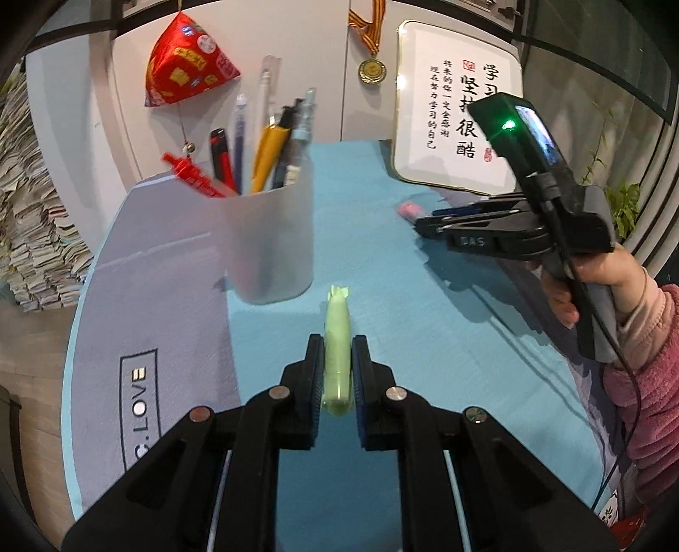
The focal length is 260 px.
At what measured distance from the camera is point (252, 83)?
0.410 m

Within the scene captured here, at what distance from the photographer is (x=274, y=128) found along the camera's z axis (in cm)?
12.7

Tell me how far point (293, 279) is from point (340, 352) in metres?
0.073

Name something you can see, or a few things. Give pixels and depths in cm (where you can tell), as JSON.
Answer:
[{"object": "teal-and-grey tablecloth", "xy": [424, 323], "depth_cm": 18.3}, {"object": "gold medal", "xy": [371, 70], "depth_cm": 43.5}, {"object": "pen cup", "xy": [272, 246], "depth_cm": 14.8}, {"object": "green pen", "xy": [337, 347], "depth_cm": 12.5}, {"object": "red pyramid charm", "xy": [186, 70]}, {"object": "table", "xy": [446, 339], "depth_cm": 17.5}]

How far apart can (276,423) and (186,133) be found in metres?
0.620

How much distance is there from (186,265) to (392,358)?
18.8cm

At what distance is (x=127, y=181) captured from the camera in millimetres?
428

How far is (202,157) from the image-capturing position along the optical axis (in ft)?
1.656

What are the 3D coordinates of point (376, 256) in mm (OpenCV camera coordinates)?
(31, -18, 224)

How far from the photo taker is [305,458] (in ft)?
0.396

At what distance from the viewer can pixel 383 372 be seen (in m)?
0.097

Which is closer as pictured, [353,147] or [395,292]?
[395,292]

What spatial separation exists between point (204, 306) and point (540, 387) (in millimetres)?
272

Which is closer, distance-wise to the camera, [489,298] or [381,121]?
[489,298]

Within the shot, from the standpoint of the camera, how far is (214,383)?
144 millimetres

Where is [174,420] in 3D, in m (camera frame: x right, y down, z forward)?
(-0.106, 0.091, 0.123)

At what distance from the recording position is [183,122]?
42.1 centimetres

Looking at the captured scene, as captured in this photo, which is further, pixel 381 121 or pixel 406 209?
pixel 381 121
